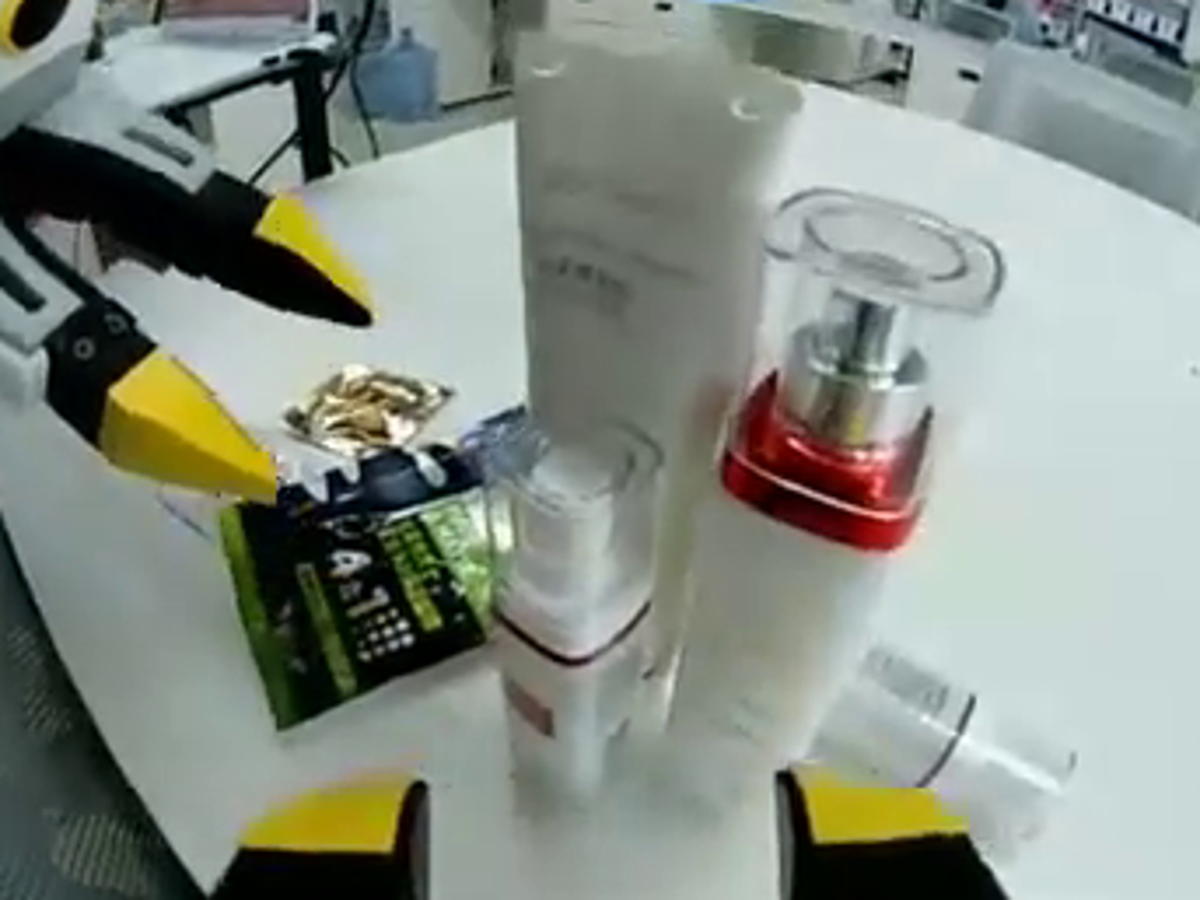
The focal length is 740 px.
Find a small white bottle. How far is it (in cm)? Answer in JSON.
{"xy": [579, 502], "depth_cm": 12.5}
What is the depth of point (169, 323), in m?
0.401
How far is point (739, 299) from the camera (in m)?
0.123
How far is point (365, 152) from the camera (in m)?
2.841
